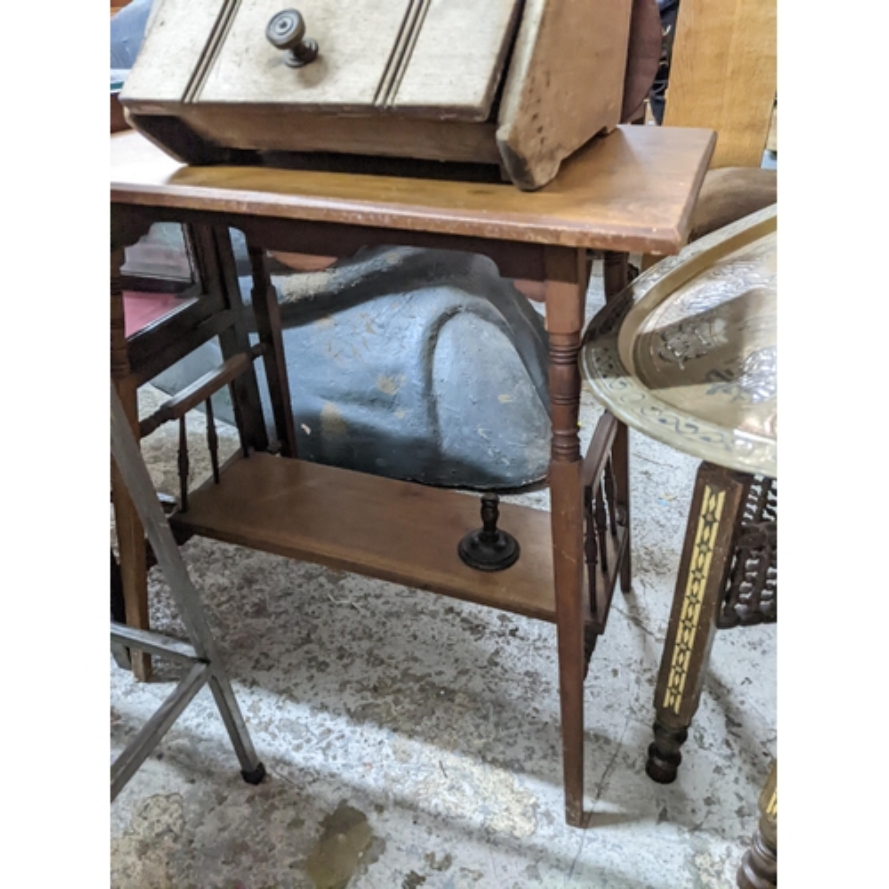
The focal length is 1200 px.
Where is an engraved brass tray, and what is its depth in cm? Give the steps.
Position in the image: (697, 347)
Opposite edges: (683, 450), (726, 226)
Size in pixels = sqrt((726 - 683)^2 + (450 - 226)^2) = 228 px
Real size: about 26.7 cm
Distance = focal length * real size / size in pixels = 1200 * 26.7 / 228 = 140.5 cm
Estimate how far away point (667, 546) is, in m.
2.10
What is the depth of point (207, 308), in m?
1.84
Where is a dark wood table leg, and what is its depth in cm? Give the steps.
Position in the image: (568, 500)
Opposite edges: (562, 249), (573, 825)
Size in pixels = sqrt((573 - 562)^2 + (825 - 249)^2) = 576 px
Real size: about 65.1 cm
Distance = focal length * real size / size in pixels = 1200 * 65.1 / 576 = 135.6 cm
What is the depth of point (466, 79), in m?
1.20
